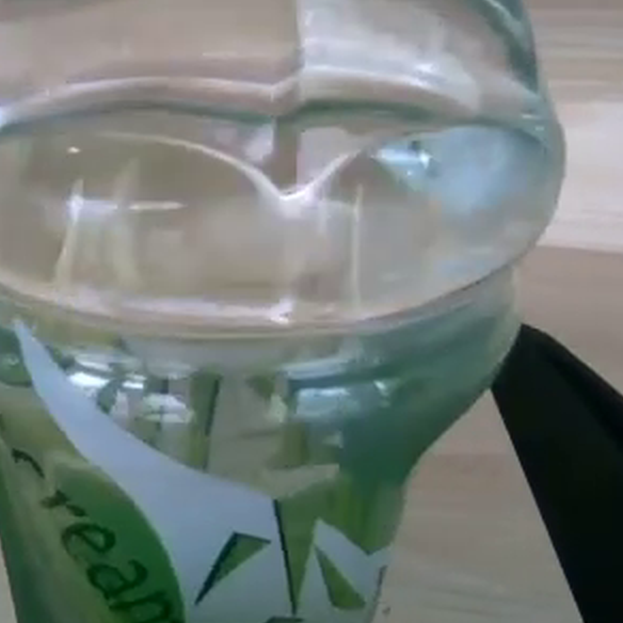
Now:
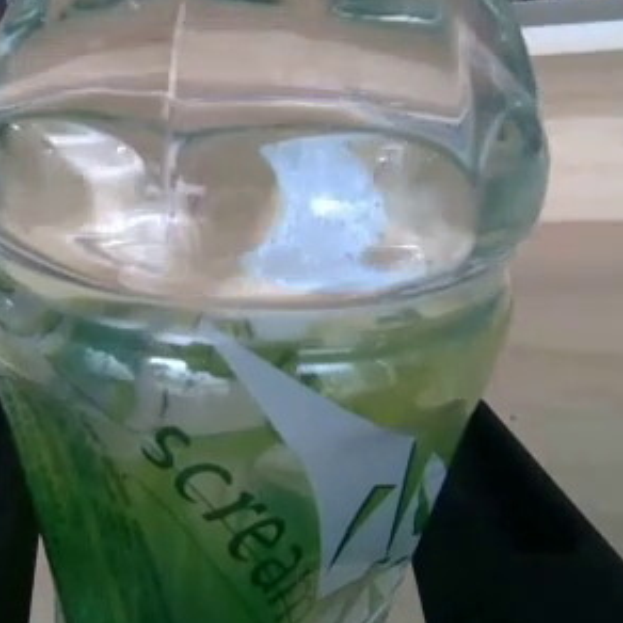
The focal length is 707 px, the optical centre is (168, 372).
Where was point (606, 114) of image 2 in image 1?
out of view
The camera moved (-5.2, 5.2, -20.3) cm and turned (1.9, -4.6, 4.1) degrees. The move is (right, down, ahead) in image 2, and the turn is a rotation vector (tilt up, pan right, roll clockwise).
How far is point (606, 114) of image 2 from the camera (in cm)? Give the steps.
Same point in image 1: out of view, so can't triangulate
Depth by eye ≈ 53.2 cm
